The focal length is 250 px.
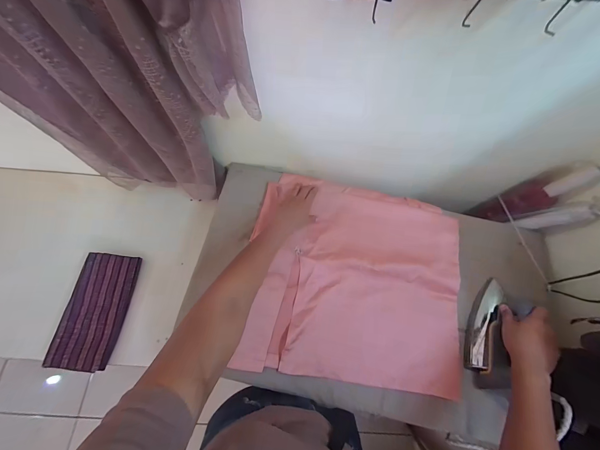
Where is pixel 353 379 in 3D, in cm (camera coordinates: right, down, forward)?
(10.3, 29.9, 49.0)

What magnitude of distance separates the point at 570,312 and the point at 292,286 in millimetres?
638

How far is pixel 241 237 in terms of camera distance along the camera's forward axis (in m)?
0.637

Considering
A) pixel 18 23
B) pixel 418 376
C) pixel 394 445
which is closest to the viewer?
pixel 18 23

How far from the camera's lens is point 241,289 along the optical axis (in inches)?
13.94

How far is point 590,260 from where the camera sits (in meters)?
0.566

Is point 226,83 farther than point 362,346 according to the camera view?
No

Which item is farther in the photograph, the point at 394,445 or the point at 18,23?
the point at 394,445

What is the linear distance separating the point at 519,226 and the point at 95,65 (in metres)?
0.946

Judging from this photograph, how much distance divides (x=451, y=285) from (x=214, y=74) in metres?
0.620

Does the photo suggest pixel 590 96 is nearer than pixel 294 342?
No

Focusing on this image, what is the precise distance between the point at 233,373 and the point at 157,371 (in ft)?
0.867

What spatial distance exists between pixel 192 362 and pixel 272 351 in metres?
0.286

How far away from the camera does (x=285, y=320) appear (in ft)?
1.756

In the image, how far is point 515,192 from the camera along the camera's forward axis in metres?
0.664

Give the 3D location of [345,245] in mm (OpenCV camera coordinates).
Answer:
(106, 47, 594)

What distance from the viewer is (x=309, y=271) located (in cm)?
56.9

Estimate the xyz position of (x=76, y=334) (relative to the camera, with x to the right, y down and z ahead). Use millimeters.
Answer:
(-530, 259, 601)

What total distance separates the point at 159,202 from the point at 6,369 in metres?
1.486

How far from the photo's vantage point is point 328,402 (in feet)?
1.587

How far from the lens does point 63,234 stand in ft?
4.105

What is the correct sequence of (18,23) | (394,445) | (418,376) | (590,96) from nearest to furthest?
(18,23) → (418,376) → (590,96) → (394,445)

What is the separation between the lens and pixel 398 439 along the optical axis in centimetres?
106.9
